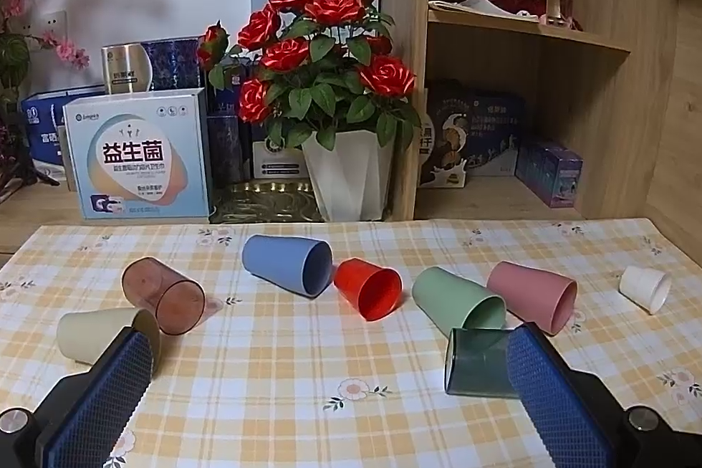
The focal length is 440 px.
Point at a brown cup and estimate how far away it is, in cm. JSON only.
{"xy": [176, 299], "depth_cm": 46.5}
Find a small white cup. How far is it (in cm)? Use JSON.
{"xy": [645, 286], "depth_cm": 48.6}
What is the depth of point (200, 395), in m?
0.397
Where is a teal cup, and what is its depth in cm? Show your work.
Pixel: (455, 302)
Edges: (445, 336), (469, 280)
Span in the image = sqrt((469 - 445)**2 + (336 - 280)**2) = 61 px
True span ~ 6.7 cm
Distance = focal length * true span / span in the image = 440 * 6.7 / 61 = 48.3 cm
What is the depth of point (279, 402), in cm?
39.7
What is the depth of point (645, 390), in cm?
36.9
